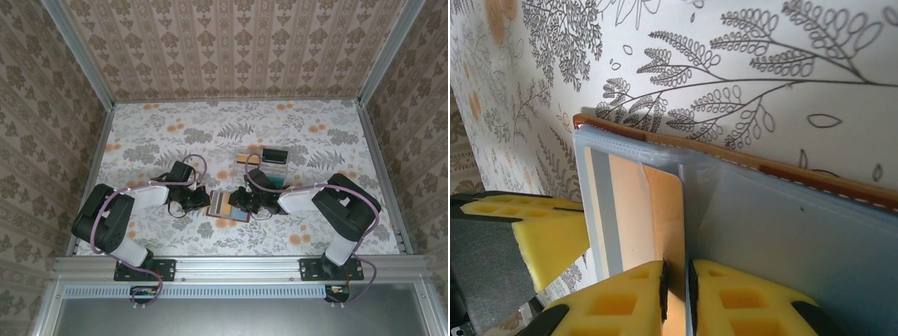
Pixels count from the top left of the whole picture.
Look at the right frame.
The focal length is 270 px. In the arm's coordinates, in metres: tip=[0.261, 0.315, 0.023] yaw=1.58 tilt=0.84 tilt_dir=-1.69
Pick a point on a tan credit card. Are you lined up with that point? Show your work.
Tan credit card: at (653, 210)
Going straight down, the gripper lands at: (679, 271)
Offset right in the image ≈ -0.012 m
Offset up in the image ≈ 0.019 m
Image right, in the arm's axes = (cos(yaw), sin(yaw)) = (cos(1.58), sin(1.58)) = (-0.009, 1.000)
Image up, in the arm's axes = (-sin(yaw), cos(yaw)) = (-1.000, -0.009)
Move = offset right × image right + offset up × image up = -0.012 × (-0.009, 1.000) + 0.019 × (-1.000, -0.009) = (-0.019, -0.012) m
New position = tip + move = (0.261, 0.315) + (-0.019, -0.012) = (0.242, 0.303) m
Length of the move = √((-0.019)² + (-0.012)²) = 0.022 m
Lined up (within 0.02 m)? 0.022 ≥ 0.02, so no
